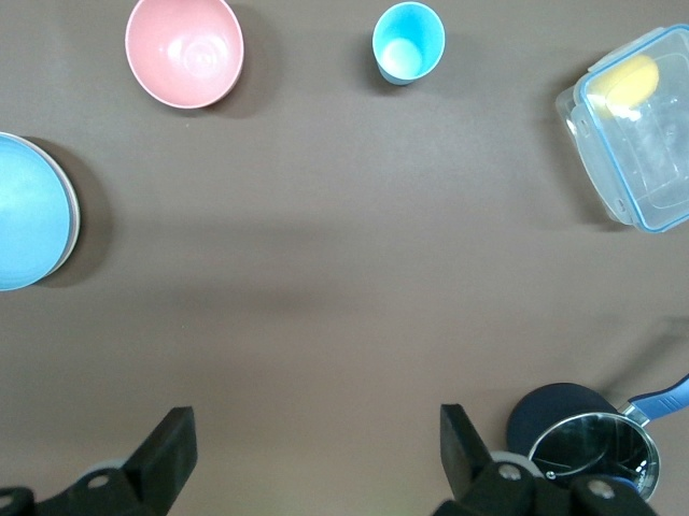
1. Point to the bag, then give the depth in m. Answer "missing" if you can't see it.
missing
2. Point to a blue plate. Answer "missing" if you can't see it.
column 19, row 210
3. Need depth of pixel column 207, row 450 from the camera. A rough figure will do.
Approx. 0.63 m
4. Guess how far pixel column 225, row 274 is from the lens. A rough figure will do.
Approx. 0.58 m
